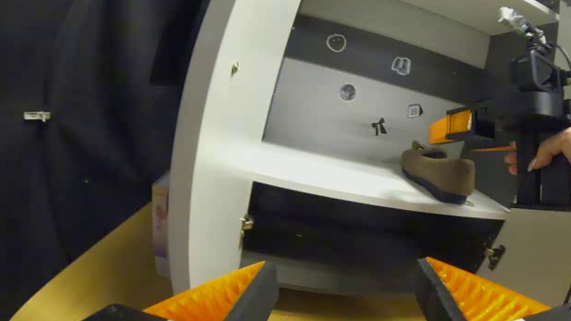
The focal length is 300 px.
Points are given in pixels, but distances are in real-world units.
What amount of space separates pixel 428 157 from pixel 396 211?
0.24 meters

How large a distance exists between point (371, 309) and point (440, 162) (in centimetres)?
39.7

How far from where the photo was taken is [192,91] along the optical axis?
15.0 cm

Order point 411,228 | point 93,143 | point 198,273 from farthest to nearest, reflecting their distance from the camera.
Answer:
point 93,143 → point 411,228 → point 198,273

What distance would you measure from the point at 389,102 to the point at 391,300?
0.54 m

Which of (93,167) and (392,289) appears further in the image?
(93,167)

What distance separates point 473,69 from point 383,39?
259mm

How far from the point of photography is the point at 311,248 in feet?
1.90

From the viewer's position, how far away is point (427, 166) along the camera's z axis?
1.617 ft

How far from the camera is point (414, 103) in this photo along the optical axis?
2.119 feet

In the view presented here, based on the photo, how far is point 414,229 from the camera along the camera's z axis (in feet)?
2.29

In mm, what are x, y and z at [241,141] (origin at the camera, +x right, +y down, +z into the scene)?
(-42, -20, 277)

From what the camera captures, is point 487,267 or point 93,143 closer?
point 487,267

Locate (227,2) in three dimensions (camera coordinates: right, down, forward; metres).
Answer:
(-0.035, -0.093, 0.135)

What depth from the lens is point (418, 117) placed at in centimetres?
65.6

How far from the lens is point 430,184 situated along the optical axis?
0.48 m

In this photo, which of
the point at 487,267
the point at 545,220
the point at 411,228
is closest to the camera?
the point at 545,220

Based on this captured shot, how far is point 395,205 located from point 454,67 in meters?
0.46

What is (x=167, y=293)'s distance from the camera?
52.6cm

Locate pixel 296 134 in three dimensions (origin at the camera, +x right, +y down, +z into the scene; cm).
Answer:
(2.5, -6.8, 68.6)

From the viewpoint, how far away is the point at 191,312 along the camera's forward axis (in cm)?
10.5

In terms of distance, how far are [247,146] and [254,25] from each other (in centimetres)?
16.2
